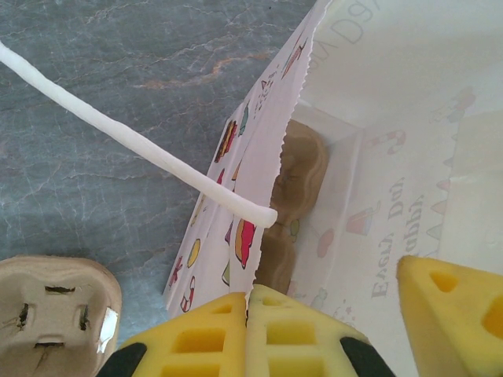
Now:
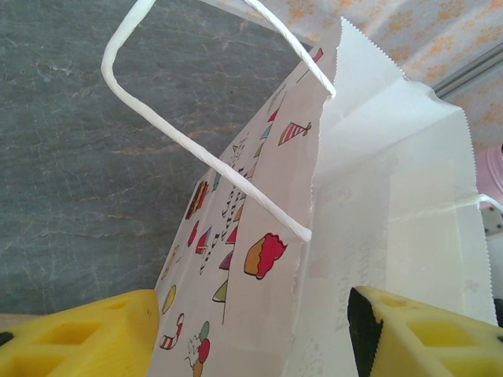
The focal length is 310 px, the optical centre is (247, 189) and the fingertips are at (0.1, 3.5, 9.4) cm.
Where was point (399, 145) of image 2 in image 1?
[478, 76]
